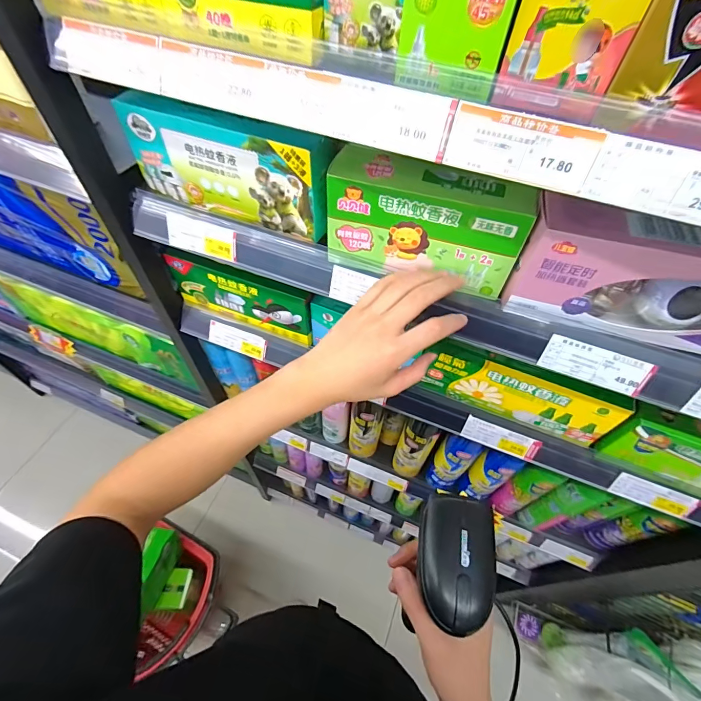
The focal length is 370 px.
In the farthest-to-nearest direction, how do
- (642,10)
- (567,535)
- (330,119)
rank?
1. (567,535)
2. (330,119)
3. (642,10)

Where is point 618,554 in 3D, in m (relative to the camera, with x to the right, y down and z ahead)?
(0.512, 0.389, 0.708)

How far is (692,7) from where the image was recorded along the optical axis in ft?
0.604

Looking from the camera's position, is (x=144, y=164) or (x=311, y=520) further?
(x=311, y=520)

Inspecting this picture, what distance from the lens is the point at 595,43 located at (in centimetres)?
21.4

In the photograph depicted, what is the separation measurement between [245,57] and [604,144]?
0.850 feet

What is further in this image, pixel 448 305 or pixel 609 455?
pixel 609 455

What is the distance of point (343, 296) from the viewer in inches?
16.54

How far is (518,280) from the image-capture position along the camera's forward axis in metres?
0.350

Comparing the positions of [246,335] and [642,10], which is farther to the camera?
[246,335]

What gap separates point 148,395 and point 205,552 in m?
0.500

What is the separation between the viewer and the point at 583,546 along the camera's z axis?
0.763 meters

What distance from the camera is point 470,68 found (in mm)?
239

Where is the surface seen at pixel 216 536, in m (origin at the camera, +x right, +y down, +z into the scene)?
(-0.523, 0.727, 1.475)

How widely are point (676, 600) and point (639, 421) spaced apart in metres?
0.625

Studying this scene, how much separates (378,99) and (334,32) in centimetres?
6.5

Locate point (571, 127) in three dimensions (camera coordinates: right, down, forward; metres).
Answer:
(0.139, -0.141, 0.232)

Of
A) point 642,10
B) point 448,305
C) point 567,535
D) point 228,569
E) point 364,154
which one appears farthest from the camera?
point 228,569

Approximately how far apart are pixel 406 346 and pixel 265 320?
299mm

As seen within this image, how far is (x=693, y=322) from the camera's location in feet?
1.096

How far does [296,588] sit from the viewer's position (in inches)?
56.58

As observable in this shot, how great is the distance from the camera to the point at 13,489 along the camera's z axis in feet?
5.595

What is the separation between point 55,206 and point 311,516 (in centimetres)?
133.5
